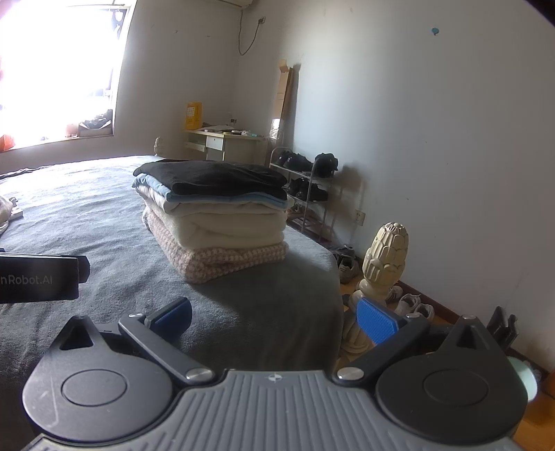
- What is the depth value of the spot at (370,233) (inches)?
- 60.8 inches
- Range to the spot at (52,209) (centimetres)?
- 61.6 centimetres
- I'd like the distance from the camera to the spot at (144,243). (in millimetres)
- 524 millimetres
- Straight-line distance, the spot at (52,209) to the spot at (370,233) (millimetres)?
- 1621 millimetres
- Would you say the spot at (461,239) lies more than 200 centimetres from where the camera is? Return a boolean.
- False
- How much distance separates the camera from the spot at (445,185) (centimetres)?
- 111.9 centimetres
